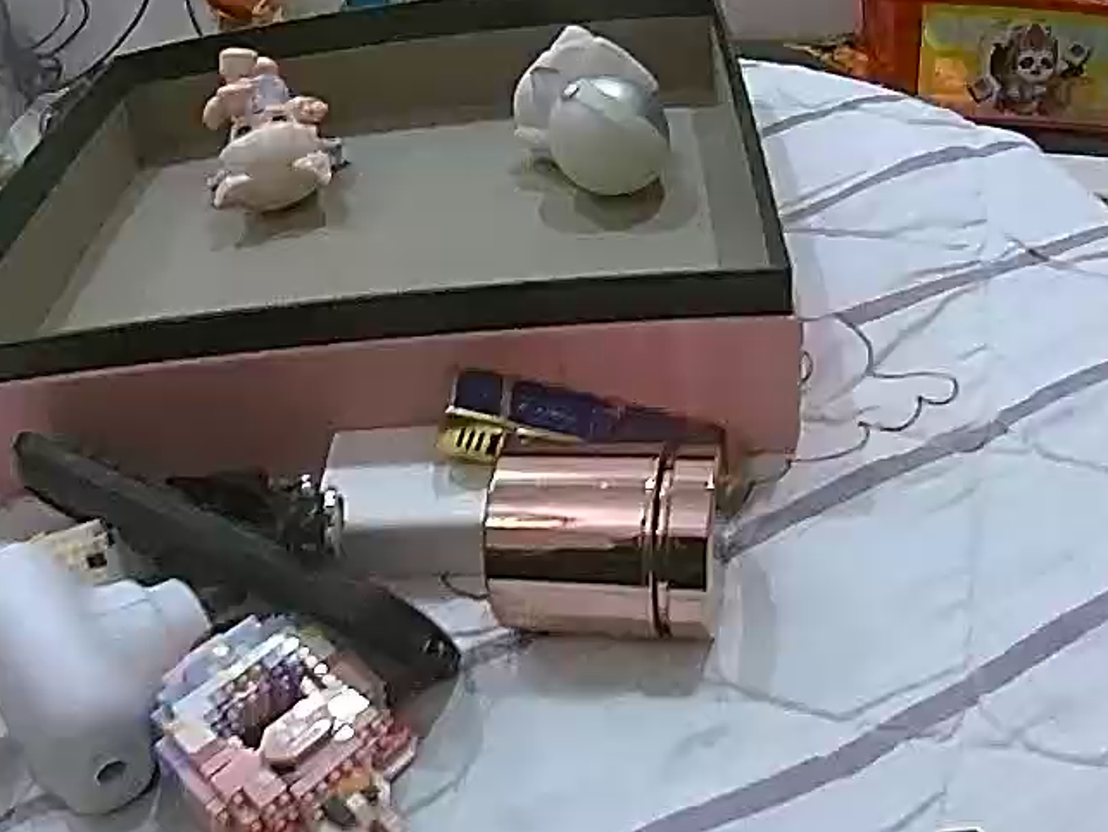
A grasp on the rose-gold cylinder seen at 596,535 requires a jaw opening of about 5.2cm.
The segment joining the rose-gold cylinder seen at 596,535 and the orange toy crate seen at 988,52 has a length of 98.2cm.
Comparing the rose-gold cylinder seen at 596,535 with the orange toy crate seen at 988,52, the nearer to the camera is the rose-gold cylinder.
